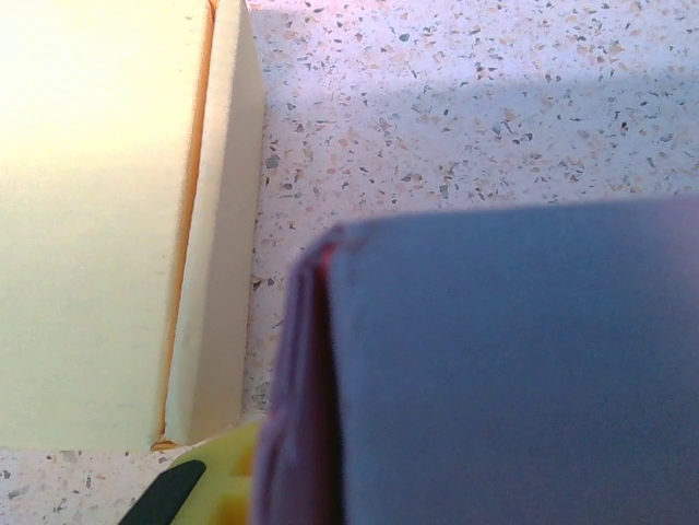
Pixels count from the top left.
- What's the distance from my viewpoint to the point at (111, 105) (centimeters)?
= 9.3
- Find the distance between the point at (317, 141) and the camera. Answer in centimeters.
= 13.6
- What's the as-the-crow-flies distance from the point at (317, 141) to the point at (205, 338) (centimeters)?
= 7.7
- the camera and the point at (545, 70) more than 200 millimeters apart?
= No.
